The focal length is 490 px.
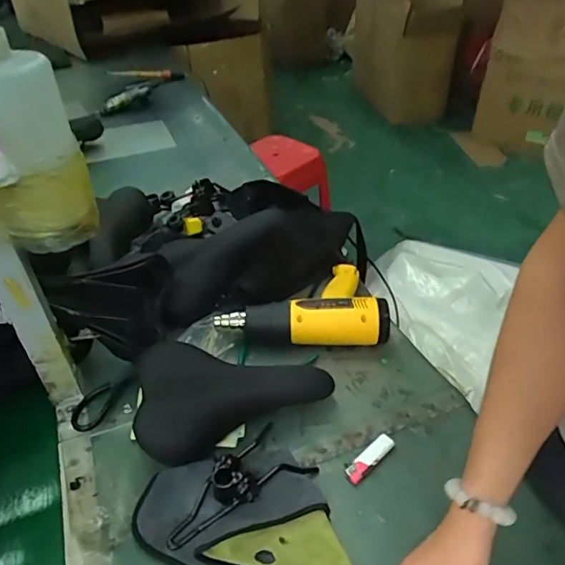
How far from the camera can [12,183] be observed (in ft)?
1.57

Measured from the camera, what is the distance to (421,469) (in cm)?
61.3

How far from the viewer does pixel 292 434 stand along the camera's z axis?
0.66 metres

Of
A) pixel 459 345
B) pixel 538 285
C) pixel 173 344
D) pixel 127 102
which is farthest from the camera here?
pixel 127 102

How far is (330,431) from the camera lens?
0.67m

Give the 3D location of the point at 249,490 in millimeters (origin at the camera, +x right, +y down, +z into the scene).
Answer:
(-37, 236, 561)

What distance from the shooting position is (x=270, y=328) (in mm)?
767

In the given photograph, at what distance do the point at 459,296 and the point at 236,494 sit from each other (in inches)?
37.28

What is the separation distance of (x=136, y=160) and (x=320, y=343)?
962 mm

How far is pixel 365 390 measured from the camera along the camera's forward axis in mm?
711

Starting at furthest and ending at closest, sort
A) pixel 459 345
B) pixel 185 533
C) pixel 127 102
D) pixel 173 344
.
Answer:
pixel 127 102, pixel 459 345, pixel 173 344, pixel 185 533

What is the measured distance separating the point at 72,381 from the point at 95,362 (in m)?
0.09

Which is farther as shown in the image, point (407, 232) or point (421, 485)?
point (407, 232)

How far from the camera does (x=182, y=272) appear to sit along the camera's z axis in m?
0.79

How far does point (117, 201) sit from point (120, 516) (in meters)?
0.63

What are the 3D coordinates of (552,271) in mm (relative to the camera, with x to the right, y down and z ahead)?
(221, -9, 406)

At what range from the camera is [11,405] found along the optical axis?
0.69 metres

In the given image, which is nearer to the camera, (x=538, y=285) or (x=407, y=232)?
(x=538, y=285)

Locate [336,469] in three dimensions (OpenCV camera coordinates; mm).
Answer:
(68, 237, 623)

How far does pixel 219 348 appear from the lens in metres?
0.78

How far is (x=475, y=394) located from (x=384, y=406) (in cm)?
51.3

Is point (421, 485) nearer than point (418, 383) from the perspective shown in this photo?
Yes

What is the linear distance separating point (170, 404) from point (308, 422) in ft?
0.63
